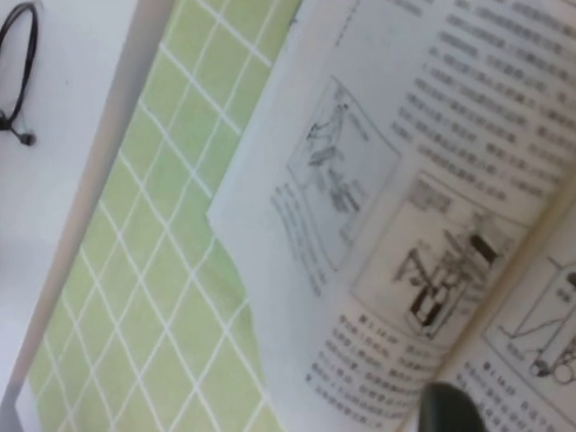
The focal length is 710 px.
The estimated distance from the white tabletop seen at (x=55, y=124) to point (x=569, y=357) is 52.2 centimetres.
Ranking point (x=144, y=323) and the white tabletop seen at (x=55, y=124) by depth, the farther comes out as the white tabletop seen at (x=55, y=124).
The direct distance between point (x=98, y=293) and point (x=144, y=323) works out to 7.4 centimetres.
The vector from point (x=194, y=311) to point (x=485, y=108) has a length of 23.4 centimetres.
